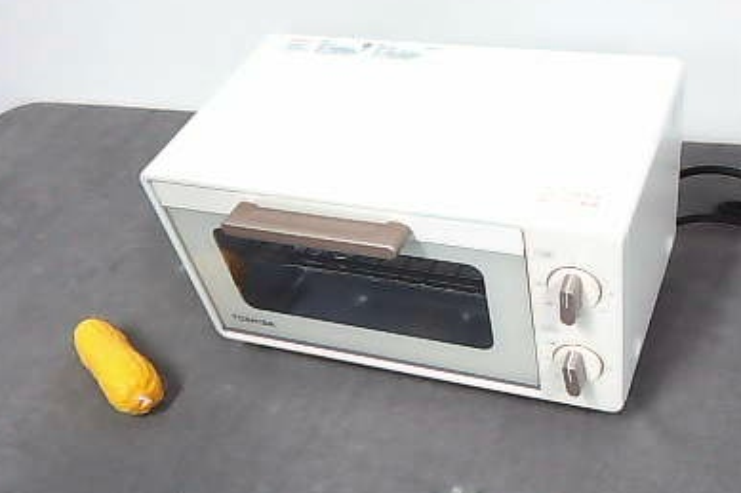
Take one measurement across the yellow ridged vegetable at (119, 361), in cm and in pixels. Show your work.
Real span ≈ 4.2 cm
Opposite edges: (97, 383), (134, 348)
Span in pixels = √((134 − 97)² + (383 − 348)²) = 51 px
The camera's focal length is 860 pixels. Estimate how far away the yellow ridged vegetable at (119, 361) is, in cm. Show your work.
Depth = focal length × real span ÷ span in pixels = 860 × 4.2 ÷ 51 = 70.8 cm
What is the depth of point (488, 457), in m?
0.665
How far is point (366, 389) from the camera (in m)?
0.727
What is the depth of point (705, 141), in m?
0.905
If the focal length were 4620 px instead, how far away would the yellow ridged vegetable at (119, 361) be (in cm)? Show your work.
Depth = focal length × real span ÷ span in pixels = 4620 × 4.2 ÷ 51 = 380.5 cm
